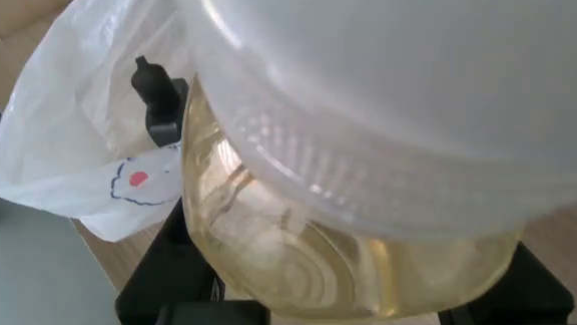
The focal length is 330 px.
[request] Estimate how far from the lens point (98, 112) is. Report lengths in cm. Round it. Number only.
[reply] 34
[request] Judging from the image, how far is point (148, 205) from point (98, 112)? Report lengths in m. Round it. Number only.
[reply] 0.13
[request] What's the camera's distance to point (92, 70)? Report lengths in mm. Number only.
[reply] 313
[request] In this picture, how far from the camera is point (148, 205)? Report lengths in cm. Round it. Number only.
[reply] 29
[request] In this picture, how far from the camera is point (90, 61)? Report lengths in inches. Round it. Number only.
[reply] 12
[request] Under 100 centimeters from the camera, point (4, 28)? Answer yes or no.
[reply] Yes
